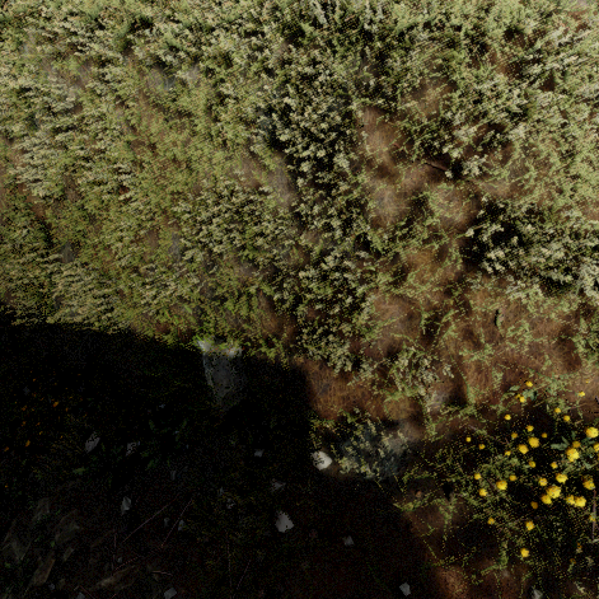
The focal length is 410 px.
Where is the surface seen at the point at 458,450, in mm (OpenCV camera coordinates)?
(842, 796, 2326)

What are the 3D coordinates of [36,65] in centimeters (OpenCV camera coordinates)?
(-195, -173, 274)

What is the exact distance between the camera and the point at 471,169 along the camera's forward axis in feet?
7.57

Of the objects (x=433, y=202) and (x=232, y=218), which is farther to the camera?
(x=232, y=218)

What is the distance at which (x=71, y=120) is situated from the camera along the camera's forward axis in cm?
282

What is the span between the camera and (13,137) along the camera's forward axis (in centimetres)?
306

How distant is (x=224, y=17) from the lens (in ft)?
7.22

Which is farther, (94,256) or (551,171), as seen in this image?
(94,256)

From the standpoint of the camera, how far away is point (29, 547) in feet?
9.33

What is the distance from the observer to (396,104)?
2.28 meters

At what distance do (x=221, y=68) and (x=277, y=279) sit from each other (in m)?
1.35

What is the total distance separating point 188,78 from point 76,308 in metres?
2.10

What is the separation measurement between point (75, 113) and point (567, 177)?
10.7ft

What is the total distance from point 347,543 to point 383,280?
143 centimetres

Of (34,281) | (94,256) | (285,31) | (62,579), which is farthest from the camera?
(34,281)

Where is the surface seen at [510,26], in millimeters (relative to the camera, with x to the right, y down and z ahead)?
(1098, -1434, 2079)

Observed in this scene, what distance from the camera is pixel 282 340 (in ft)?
9.15

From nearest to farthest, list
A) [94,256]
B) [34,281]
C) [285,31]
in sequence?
[285,31], [94,256], [34,281]

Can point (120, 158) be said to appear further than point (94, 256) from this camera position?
No

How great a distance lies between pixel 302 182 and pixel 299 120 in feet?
1.19

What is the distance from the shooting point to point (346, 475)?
2509 millimetres

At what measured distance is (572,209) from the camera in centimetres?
219

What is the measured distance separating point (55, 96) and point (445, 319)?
3.06m
